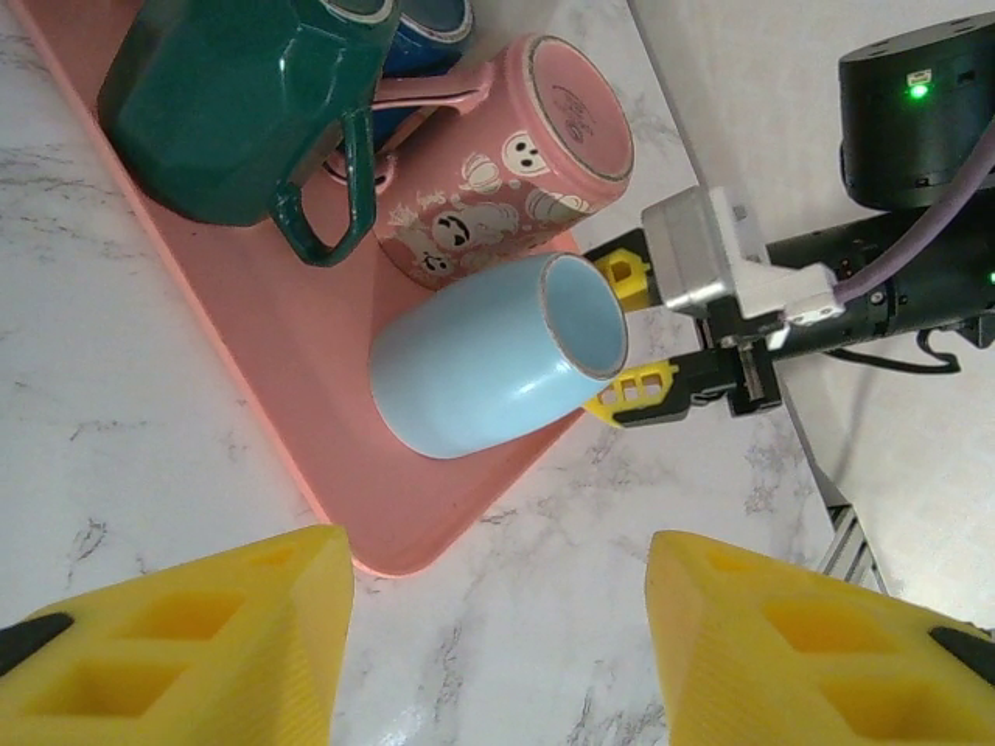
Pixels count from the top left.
Q: If this photo were rotated 180 degrees, which side of the blue mug located at <484, 366> would the dark green mug located at <235, 94> be on: left or right?
A: right
Q: In a copy of this image mirrored top-to-bottom, is the pink face-printed mug located at <513, 171> to the left or right of the dark green mug located at <235, 94>?
A: right
